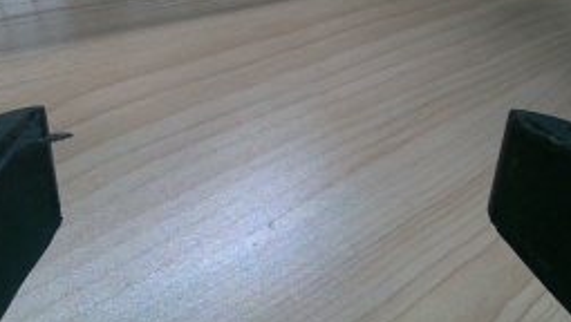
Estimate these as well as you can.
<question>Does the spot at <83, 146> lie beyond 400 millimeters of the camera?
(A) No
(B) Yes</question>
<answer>A</answer>
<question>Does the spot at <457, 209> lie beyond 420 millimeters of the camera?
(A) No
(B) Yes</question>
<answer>A</answer>
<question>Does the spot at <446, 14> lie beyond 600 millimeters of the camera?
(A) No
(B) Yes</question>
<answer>A</answer>
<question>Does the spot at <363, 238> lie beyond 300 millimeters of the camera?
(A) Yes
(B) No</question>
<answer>B</answer>
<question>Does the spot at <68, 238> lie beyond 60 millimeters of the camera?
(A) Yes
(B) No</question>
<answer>A</answer>
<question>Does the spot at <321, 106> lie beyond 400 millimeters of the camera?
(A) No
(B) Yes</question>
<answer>A</answer>
